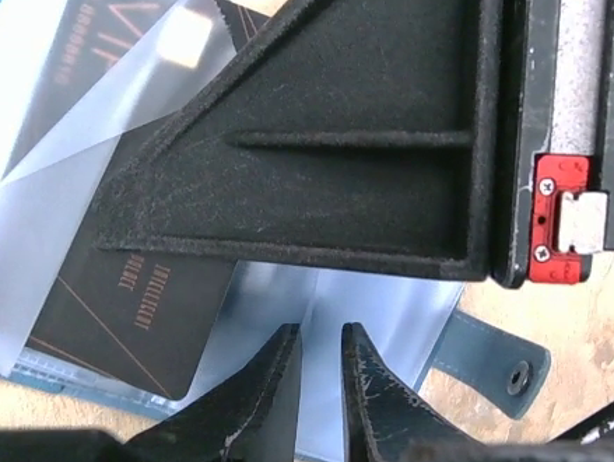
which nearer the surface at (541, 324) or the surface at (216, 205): The surface at (216, 205)
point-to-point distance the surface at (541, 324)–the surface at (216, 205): 15 cm
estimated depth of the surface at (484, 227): 9 cm
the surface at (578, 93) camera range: 8 cm
